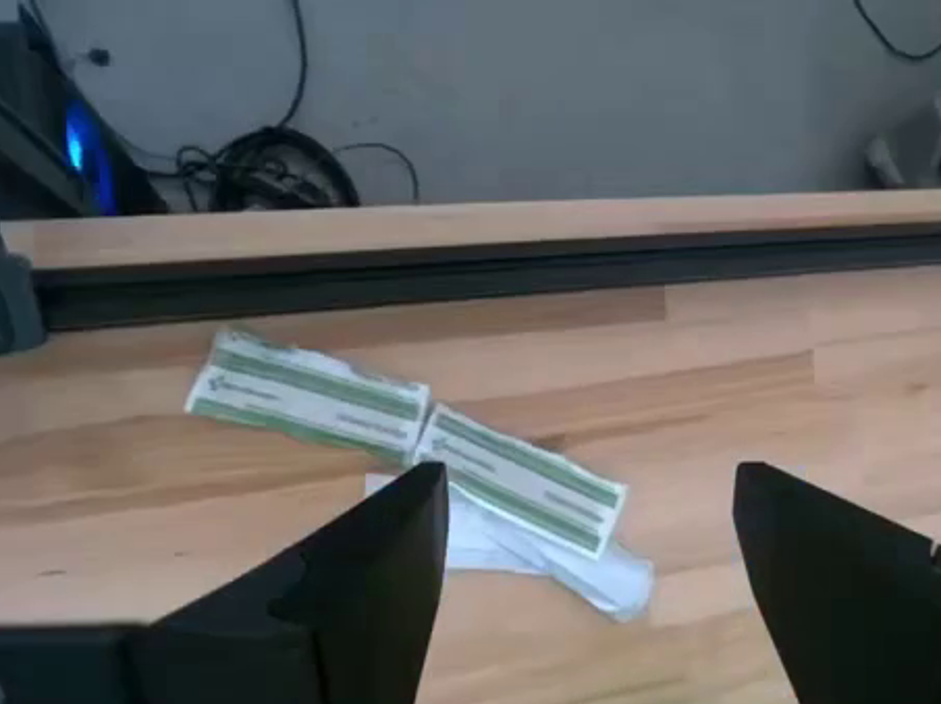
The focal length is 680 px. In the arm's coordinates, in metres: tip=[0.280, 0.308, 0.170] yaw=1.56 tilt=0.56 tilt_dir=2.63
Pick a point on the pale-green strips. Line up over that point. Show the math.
Pale-green strips: pixel (404, 424)
Where the gripper would land: (441, 483)
Offset right in the picture ≈ -0.016 m
Offset up in the picture ≈ 0.023 m
Picture right, in the arm's axes = (cos(yaw), sin(yaw)) = (cos(1.56), sin(1.56)) = (0.011, 1.000)
Picture up, in the arm's axes = (-sin(yaw), cos(yaw)) = (-1.000, 0.011)
Move = offset right × picture right + offset up × picture up = -0.016 × (0.011, 1.000) + 0.023 × (-1.000, 0.011) = (-0.023, -0.016) m
Target = tip + move = (0.280, 0.308) + (-0.023, -0.016) = (0.257, 0.292) m
Distance to move = √((-0.023)² + (-0.016)²) = 0.028 m
Lined up before moving (within 0.02 m)? 0.028 ≥ 0.02, so no
